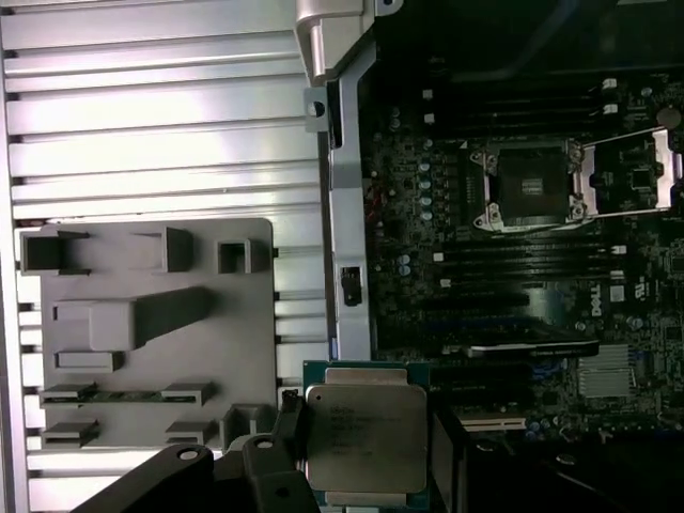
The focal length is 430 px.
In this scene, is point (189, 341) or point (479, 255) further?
point (189, 341)

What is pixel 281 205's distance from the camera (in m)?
0.385

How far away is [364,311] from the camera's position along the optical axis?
0.215 m

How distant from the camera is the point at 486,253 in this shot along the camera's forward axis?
35.9cm

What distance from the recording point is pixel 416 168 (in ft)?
1.183

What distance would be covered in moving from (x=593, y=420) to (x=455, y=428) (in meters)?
0.309

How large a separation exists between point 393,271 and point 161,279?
210 mm

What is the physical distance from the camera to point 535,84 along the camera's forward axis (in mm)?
356

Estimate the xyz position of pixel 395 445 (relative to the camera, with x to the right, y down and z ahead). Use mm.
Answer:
(19, 61, 142)

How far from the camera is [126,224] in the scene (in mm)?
387

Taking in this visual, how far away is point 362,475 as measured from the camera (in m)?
0.143

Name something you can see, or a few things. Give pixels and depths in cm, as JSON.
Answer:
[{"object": "grey fixture plate", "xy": [151, 332], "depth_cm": 27.4}, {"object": "cpu", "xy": [366, 438], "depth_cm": 14.3}]

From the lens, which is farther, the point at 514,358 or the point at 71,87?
the point at 71,87

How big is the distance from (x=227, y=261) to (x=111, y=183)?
14.3 centimetres

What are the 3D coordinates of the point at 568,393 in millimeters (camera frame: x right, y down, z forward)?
(195, 111, 360)

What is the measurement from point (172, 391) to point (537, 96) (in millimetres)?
401

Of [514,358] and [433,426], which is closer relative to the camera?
[433,426]

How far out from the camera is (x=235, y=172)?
387 mm
